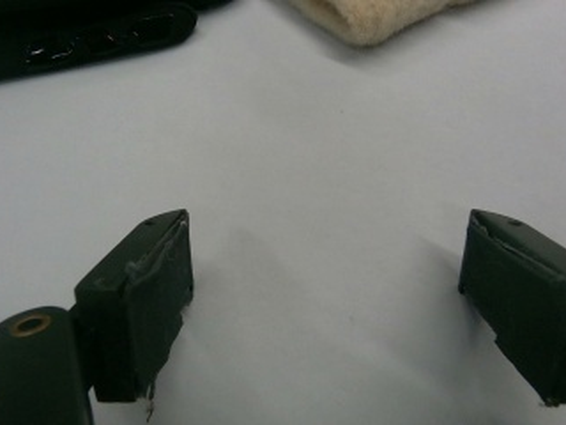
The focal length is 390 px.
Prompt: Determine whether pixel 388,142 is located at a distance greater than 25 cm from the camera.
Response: no

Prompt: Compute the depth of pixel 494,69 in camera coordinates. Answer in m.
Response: 0.146 m

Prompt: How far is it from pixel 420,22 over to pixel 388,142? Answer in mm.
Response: 66 mm

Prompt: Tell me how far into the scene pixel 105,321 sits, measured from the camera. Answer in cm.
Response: 6.3 cm

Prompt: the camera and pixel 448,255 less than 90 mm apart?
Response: no

